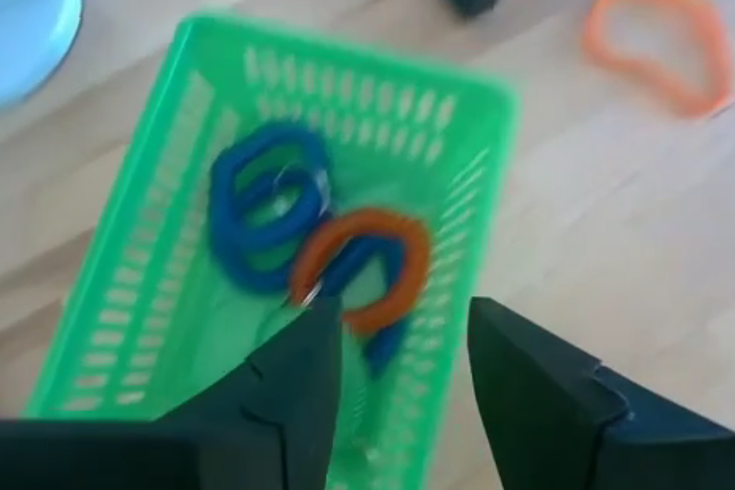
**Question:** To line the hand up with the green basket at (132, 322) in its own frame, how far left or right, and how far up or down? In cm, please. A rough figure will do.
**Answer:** 9 to the left, 3 down

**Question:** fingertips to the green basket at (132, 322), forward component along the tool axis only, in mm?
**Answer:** 58

